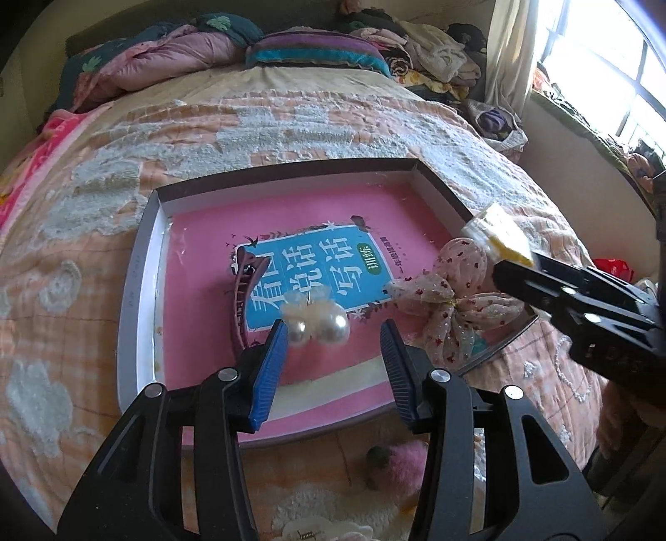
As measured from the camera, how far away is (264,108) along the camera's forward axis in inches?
16.62

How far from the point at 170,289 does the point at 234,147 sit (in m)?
0.234

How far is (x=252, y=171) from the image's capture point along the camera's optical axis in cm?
23.6

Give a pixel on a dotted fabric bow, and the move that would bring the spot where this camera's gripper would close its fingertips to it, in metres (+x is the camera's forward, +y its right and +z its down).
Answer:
[454,300], offset (0.045, 0.091, -0.009)

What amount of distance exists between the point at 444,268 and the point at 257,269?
0.455ft

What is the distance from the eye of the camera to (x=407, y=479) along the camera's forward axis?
101 millimetres

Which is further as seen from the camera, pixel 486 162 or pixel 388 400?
pixel 486 162

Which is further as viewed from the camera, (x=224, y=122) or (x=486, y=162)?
(x=486, y=162)

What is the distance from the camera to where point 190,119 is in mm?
373

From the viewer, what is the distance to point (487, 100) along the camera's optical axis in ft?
3.964

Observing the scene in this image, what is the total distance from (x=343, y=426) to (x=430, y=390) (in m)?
0.065

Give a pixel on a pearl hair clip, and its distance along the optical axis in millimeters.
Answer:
[316,321], 151 millimeters

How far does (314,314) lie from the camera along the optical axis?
0.503 ft

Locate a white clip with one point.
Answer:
(321, 533)

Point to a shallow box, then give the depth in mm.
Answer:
(144, 250), 171 mm

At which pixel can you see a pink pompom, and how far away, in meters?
(400, 462), 0.108 meters

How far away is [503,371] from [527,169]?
1.766 meters

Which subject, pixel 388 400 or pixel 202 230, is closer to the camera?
pixel 388 400

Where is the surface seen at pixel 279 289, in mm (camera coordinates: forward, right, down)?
(190, -40, 18)

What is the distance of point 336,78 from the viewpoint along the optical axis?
68.9cm

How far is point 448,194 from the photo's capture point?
0.827 ft

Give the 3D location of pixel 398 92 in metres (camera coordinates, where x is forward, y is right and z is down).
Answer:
(0.662, 0.210, -0.549)
